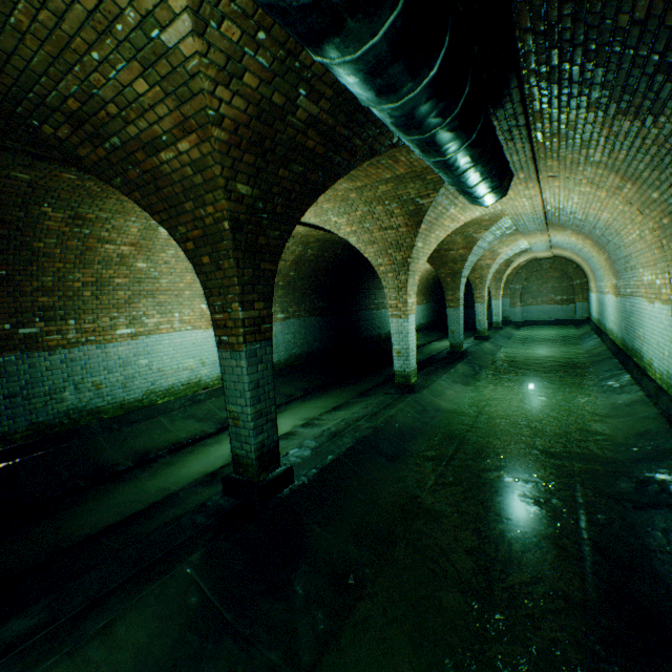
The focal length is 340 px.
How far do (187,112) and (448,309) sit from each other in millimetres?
11006

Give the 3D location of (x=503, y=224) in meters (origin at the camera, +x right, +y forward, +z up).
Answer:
(5.10, 10.23, 3.40)

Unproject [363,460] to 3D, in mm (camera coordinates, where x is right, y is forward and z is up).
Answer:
(427, 5160, -1911)

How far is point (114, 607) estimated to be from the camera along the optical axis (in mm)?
2656

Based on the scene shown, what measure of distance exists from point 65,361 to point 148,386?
5.66 feet

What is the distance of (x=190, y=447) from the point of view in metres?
7.02

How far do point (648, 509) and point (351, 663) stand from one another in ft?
11.8

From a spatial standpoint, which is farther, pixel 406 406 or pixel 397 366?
pixel 397 366

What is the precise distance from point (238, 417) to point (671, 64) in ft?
16.5

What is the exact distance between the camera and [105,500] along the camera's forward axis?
5.20m

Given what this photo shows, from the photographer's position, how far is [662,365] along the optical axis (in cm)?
629

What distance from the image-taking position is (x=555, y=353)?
14.2 m

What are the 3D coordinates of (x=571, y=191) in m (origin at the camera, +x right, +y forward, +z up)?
(4.86, 6.93, 2.98)

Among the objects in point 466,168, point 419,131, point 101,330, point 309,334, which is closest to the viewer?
point 419,131

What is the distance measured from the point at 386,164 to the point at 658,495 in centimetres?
559

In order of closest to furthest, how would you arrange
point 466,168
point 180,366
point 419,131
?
point 419,131 < point 466,168 < point 180,366

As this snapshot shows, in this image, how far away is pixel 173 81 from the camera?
2.48 metres

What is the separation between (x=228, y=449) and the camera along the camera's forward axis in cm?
676

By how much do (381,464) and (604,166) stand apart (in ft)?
18.4

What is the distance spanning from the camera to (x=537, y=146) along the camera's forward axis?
5.01 metres

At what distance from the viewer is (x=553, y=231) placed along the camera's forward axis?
40.5ft

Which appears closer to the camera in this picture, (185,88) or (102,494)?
(185,88)

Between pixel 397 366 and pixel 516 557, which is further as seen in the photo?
pixel 397 366
